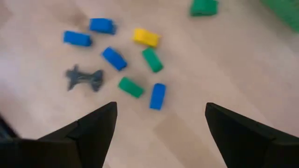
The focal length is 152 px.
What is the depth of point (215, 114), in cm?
9.2
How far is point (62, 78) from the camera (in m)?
0.25
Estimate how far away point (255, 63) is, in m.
0.22
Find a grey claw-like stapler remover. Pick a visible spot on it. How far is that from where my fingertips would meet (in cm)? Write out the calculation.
Where the fingertips would meet: pixel (163, 109), depth ~ 10.9 cm
Grey claw-like stapler remover: pixel (84, 78), depth ~ 24.5 cm
Ahead = object depth - fingertip depth = 24.5 - 10.9 = 13.6 cm
Right of the fingertips ~ -11.5 cm
Down from the fingertips ~ -2.8 cm
Straight-line distance = sqrt(ahead**2 + right**2 + down**2) = sqrt(13.6**2 + (-11.5)**2 + (-2.8)**2) = 18.0 cm
